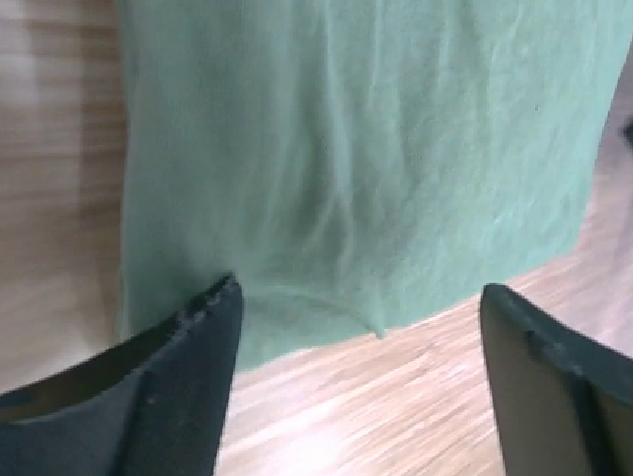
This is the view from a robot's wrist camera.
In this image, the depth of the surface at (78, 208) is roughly 5.3 inches.
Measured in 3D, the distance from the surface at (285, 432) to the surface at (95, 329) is 3.5 inches.
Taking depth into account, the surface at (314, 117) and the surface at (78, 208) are 2.4 inches apart.
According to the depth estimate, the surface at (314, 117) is 6.0 inches from the camera.
